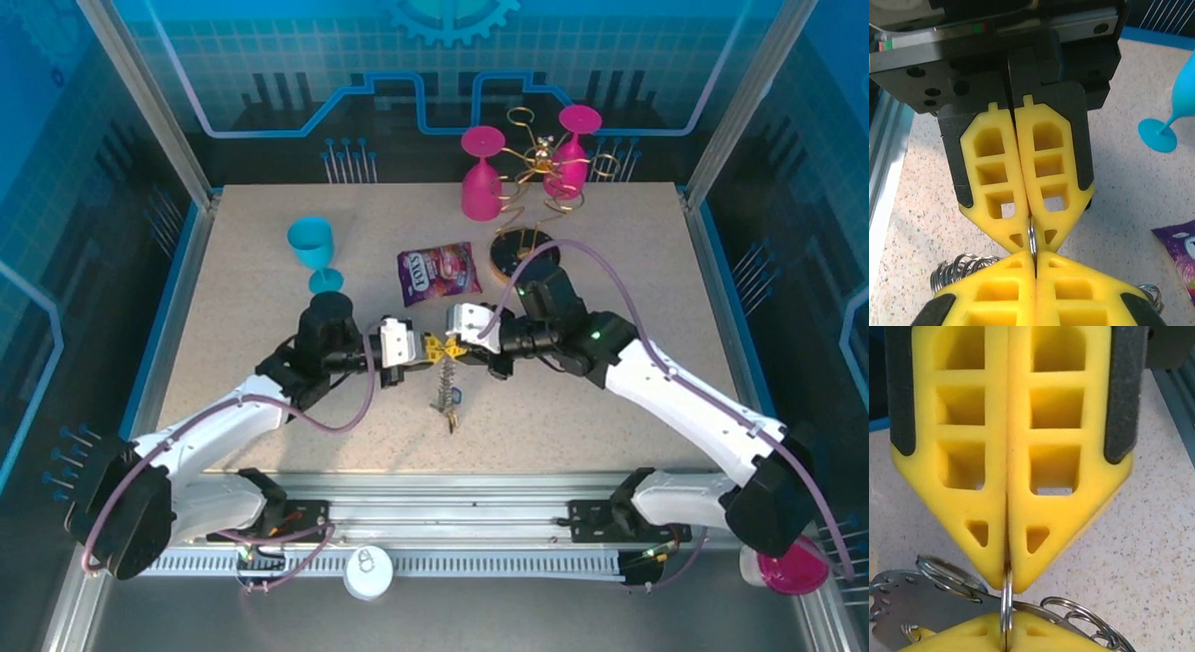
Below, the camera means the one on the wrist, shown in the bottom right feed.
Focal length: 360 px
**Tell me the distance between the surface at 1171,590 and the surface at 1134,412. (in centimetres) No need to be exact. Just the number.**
28

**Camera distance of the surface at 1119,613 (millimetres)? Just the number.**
309

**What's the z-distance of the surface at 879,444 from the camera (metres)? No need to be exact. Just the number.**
0.66

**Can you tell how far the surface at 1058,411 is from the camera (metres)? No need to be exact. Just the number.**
0.08

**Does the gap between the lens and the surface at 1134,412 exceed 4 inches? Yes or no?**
no

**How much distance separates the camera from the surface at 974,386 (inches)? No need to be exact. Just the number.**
3

